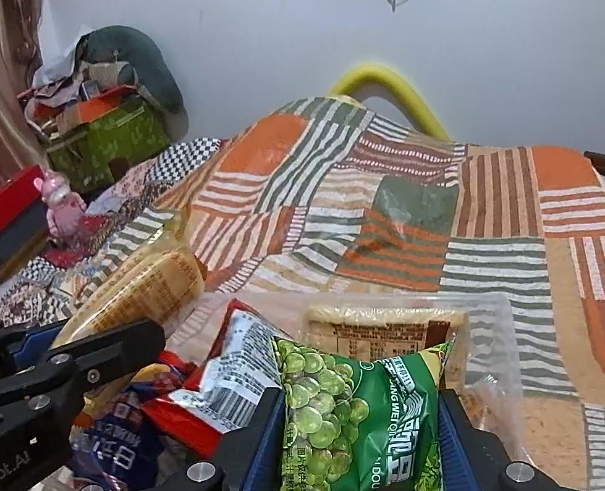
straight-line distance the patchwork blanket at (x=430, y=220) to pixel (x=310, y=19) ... 46 inches
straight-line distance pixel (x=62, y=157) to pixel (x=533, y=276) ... 70 inches
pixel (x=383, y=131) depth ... 29 inches
